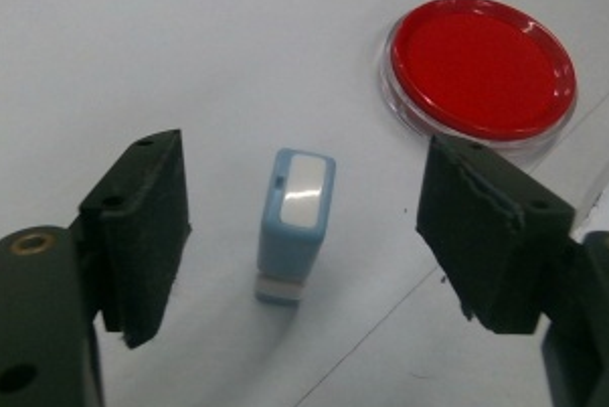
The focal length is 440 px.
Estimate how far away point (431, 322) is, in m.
0.14
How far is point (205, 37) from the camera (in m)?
0.20
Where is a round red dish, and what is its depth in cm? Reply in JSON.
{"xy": [482, 65], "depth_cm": 18.0}
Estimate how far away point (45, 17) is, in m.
0.19
